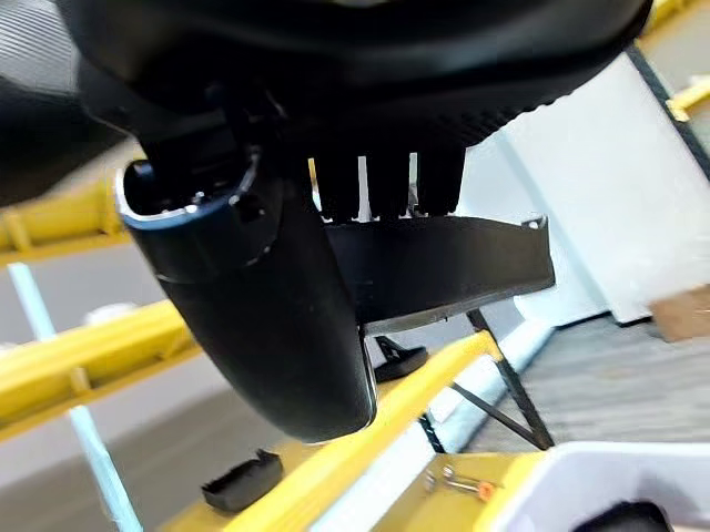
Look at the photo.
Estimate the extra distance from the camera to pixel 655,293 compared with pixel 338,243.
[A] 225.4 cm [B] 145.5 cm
B
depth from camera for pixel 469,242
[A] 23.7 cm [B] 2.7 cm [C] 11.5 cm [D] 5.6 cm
C
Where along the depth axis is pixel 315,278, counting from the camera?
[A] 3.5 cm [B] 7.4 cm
B
